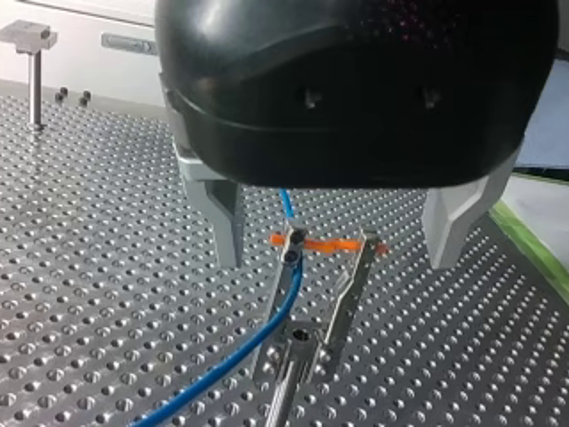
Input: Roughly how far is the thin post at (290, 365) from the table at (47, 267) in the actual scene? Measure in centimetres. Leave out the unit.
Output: 26.7
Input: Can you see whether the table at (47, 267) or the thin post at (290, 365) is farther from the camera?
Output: table
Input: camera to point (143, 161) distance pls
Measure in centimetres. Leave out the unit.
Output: 60.1
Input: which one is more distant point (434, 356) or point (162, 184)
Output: point (162, 184)
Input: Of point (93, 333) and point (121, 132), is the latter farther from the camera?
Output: Yes.
